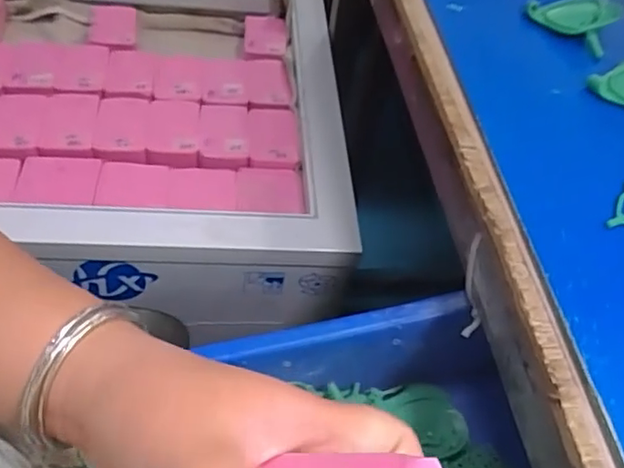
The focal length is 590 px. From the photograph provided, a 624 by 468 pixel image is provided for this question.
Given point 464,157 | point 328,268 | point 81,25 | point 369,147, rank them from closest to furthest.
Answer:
point 464,157 < point 328,268 < point 81,25 < point 369,147

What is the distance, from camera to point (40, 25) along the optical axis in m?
0.642

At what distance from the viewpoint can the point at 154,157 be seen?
0.514 meters

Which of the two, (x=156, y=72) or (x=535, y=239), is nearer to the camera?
(x=535, y=239)

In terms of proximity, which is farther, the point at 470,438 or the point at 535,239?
the point at 470,438

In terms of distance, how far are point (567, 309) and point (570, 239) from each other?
1.57 inches

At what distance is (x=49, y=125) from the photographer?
509 millimetres

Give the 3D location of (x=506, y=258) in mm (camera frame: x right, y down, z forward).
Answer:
(87, 11, 267)

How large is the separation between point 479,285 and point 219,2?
0.514m

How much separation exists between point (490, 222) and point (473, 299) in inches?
1.87

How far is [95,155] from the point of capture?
0.508m

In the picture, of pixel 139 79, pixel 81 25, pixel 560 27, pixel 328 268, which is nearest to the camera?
pixel 560 27

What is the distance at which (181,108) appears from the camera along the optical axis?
21.85 inches

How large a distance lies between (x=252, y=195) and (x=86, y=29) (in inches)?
11.92

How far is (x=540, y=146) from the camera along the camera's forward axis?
13.06 inches

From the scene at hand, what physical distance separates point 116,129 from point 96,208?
102mm

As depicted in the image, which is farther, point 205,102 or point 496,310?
point 205,102

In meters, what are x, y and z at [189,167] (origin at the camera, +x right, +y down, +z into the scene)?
(-0.110, -0.059, 0.520)

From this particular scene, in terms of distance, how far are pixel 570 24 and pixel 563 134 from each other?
88mm

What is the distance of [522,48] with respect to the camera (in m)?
0.384

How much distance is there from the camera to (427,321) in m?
0.318

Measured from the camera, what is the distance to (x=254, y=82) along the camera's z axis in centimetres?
59.1

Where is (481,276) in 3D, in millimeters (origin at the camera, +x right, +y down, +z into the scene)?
(84, 21, 295)
